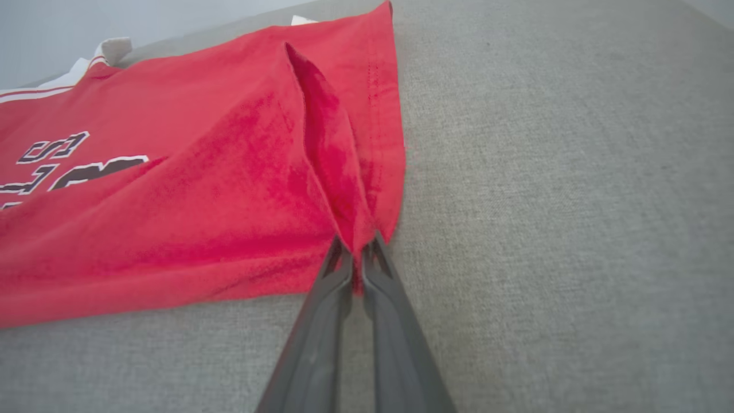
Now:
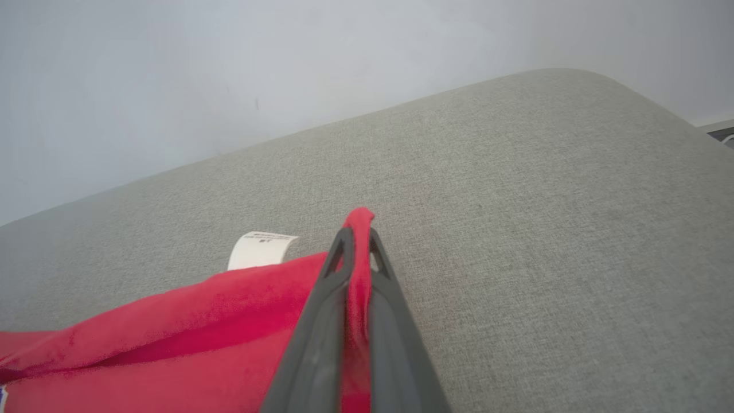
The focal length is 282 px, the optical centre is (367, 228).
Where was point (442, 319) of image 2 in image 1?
[440, 122]
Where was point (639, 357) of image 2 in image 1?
[623, 149]
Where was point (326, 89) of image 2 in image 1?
out of view
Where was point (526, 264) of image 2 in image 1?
[527, 84]
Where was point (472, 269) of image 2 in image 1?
[474, 87]
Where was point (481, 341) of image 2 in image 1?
[477, 137]
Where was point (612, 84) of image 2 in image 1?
out of view
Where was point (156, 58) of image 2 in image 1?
out of view
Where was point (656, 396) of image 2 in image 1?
[635, 176]
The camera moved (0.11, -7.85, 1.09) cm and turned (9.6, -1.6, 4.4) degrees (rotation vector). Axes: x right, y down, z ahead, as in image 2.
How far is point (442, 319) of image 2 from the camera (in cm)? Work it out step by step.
In image 1: (440, 122)
Lens distortion: small
Corrected for the turn = (440, 122) rotated by (-9.6, 1.6, -4.4) degrees = (438, 167)
Parallax in y = 167 − 319 = -152 px
Pixels from centre = 167 − 228 = -61 px
Depth = (focal length × move down − pixels from centre × move ahead) / parallax = (282 × (-7.85) − (-61) × 1.09) / (-152) = (-2213.7 − (-66.49)) / (-152) = -2147.21 / (-152) = 14.1 cm
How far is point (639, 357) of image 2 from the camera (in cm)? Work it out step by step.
In image 1: (623, 149)
Lens distortion: too large to triangulate
Estimated depth ≈ 11.4 cm
